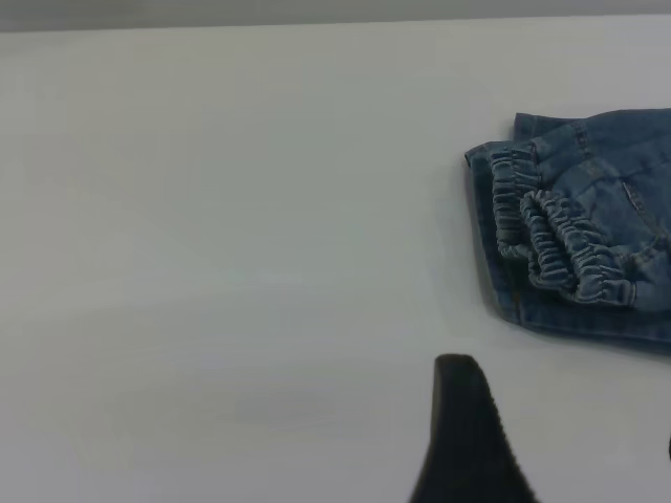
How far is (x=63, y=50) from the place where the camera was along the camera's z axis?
2.127 feet

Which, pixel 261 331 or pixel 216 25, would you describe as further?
pixel 216 25

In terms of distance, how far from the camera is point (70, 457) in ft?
1.372

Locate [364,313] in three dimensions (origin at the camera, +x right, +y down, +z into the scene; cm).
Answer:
(1.7, 4.2, 49.2)

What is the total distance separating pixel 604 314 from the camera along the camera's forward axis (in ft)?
1.584

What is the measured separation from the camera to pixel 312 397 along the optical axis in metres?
0.451

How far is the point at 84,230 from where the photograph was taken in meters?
0.523

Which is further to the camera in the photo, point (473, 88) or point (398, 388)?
point (473, 88)

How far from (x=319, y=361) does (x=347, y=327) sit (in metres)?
0.035

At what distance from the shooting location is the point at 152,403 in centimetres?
44.2

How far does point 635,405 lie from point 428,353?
0.150 m

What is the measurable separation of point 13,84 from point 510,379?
0.525 metres

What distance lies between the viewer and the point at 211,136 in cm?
59.1

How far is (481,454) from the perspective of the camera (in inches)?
3.55

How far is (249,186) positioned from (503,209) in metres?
0.217

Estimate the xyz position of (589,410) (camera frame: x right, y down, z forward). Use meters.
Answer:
(0.175, 0.107, 0.458)

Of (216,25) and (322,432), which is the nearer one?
(322,432)

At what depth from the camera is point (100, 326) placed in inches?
18.67

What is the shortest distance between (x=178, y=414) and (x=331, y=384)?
0.107m

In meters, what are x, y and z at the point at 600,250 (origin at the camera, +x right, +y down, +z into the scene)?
(0.180, -0.005, 0.453)

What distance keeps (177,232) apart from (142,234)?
28 millimetres
